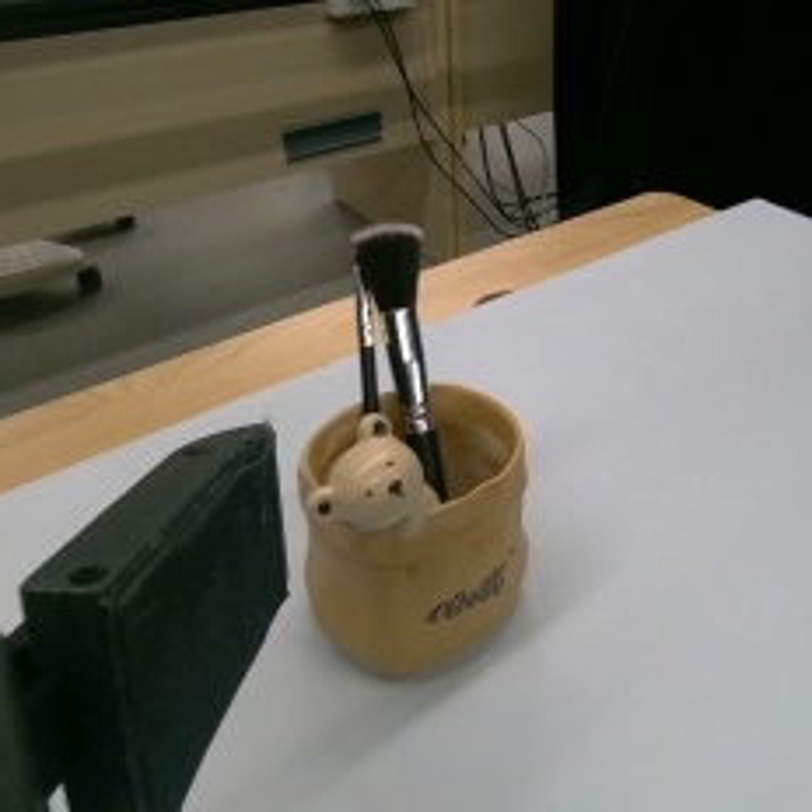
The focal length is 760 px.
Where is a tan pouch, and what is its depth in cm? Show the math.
Location: (414, 582)
Endpoints: (310, 538), (519, 522)
Size in the image = √((519 − 310)² + (538 − 522)²) = 210 px
Real size ≈ 7.1 cm
Distance from the camera = focal length × real size / size in the image = 760 × 7.1 / 210 = 25.7 cm
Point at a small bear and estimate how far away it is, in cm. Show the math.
Location: (376, 498)
Endpoints: (340, 459), (412, 531)
Size in the image = √((412 − 340)² + (531 − 459)²) = 102 px
Real size ≈ 3.1 cm
Distance from the camera = focal length × real size / size in the image = 760 × 3.1 / 102 = 23.1 cm
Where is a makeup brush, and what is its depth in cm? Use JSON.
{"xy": [386, 243], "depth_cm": 26.8}
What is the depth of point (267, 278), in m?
1.82
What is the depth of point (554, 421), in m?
0.40
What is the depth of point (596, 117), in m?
1.47
